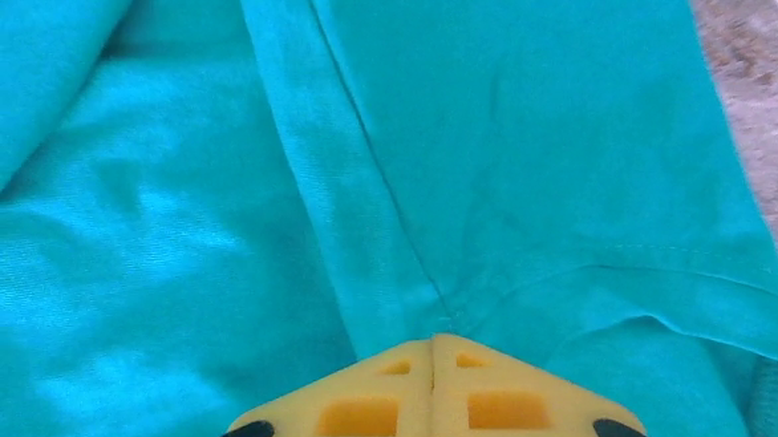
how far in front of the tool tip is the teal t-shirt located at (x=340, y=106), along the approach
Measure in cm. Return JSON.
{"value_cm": 3.7}
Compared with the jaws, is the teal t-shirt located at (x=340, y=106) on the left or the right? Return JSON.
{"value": "left"}
